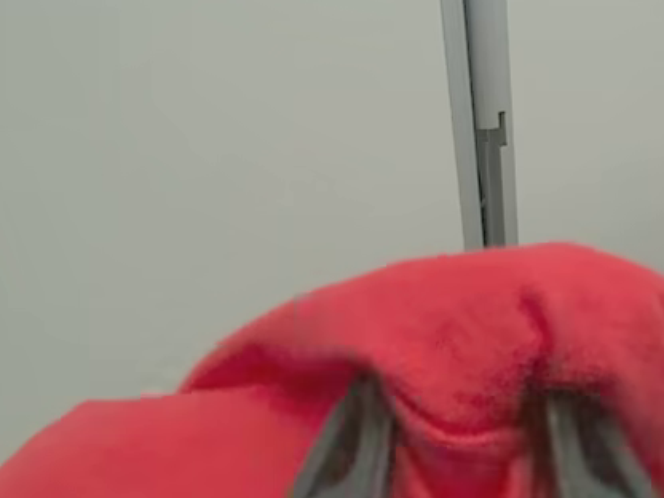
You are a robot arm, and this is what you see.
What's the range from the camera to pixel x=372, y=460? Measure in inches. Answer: 3.2
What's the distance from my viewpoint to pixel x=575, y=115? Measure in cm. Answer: 82.7
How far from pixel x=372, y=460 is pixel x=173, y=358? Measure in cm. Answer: 59.9
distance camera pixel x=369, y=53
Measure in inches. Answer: 27.4
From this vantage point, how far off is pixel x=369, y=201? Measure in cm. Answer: 72.7
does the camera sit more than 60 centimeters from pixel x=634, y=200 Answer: yes
